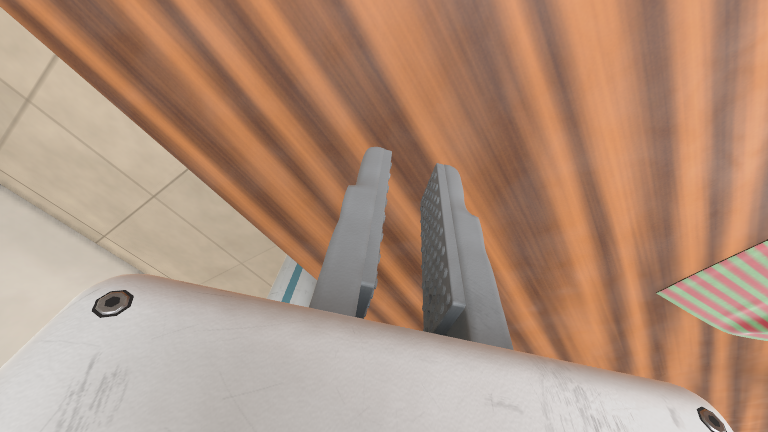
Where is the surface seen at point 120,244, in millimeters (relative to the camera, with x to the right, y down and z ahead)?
(-1393, 151, 1577)

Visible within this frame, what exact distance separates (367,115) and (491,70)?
101mm

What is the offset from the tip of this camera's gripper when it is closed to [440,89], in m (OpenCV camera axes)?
(0.033, -0.073, 0.090)

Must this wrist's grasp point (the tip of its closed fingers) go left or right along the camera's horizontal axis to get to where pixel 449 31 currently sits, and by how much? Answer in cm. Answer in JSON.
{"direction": "right", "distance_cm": 3.5}

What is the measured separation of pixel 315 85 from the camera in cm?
24.0

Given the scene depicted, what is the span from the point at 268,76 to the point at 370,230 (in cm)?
21.3

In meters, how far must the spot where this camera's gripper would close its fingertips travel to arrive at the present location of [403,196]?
0.158

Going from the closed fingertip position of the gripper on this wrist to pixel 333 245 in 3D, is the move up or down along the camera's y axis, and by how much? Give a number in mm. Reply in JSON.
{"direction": "down", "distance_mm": 34}

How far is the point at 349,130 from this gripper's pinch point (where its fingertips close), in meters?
0.134

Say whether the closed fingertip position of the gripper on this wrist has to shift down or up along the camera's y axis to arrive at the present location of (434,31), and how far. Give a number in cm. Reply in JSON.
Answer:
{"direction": "up", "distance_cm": 10.3}

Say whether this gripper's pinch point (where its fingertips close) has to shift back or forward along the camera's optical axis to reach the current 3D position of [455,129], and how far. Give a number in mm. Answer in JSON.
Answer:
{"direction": "forward", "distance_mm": 109}

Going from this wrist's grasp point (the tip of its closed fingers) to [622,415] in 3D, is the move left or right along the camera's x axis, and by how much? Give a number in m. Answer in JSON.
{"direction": "right", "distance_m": 0.026}

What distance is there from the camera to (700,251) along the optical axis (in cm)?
31.2

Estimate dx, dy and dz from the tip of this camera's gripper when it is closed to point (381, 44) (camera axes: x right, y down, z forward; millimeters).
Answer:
(-13, -99, 74)

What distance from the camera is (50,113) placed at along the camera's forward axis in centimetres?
112.7

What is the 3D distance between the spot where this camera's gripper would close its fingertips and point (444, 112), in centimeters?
12.3

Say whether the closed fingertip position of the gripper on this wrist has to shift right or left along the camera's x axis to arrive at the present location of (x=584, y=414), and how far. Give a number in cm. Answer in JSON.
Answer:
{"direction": "right", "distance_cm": 1.9}

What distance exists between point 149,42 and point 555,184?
0.360 m

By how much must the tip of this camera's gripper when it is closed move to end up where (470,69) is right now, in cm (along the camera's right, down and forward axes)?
(5.3, -8.3, 8.0)

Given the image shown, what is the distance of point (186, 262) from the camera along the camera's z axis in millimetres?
1624
